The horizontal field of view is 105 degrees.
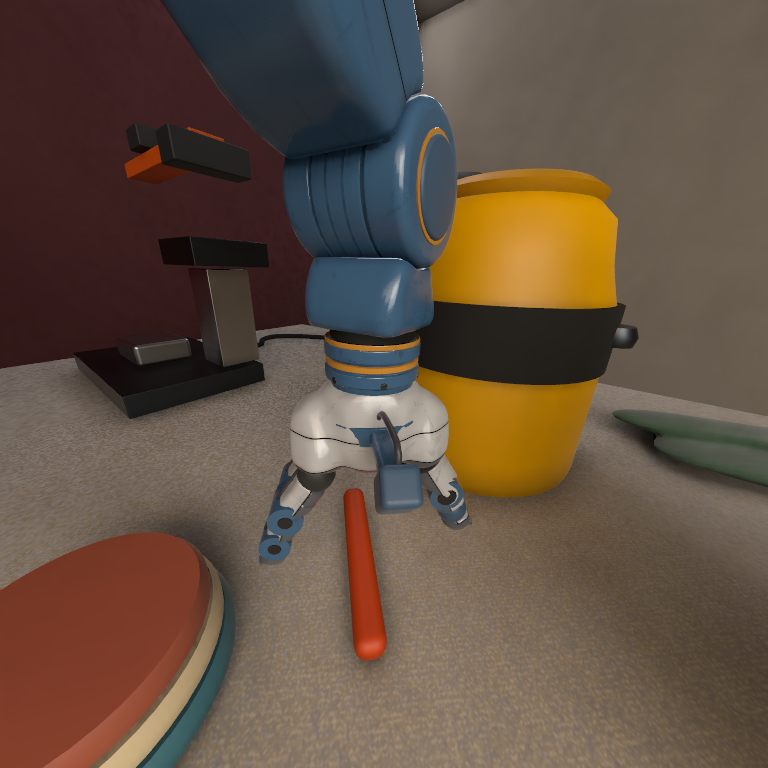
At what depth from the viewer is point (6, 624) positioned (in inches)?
6.23

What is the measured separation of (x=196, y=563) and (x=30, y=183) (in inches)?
70.66

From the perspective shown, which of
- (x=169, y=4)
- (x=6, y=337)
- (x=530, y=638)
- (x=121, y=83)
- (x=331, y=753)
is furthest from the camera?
(x=121, y=83)

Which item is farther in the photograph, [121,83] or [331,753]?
[121,83]

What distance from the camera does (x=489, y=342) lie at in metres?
0.27

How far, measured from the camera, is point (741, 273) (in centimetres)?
123.4

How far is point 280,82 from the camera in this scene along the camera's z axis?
96 mm

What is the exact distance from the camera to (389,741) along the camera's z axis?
159 millimetres

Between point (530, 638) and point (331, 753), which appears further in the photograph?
point (530, 638)

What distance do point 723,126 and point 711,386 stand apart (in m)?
1.07

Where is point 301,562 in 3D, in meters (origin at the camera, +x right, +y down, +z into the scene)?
(-0.071, 0.154, 0.253)

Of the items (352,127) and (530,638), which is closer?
(352,127)

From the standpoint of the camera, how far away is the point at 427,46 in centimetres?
170.3

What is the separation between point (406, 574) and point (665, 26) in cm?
216.0

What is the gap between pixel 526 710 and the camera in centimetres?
17.1

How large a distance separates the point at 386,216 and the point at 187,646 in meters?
0.24

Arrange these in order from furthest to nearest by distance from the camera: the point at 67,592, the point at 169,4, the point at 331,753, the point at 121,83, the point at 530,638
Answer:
the point at 121,83 → the point at 530,638 → the point at 67,592 → the point at 331,753 → the point at 169,4

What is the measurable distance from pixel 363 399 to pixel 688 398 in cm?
196.9

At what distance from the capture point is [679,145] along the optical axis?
1241mm

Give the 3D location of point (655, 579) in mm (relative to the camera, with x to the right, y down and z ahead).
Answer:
(230, 165, 248)

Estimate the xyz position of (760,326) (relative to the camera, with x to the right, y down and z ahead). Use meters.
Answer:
(1.594, -0.243, 1.242)

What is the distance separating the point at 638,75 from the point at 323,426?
81.15 inches

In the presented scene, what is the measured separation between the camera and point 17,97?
106.6 centimetres
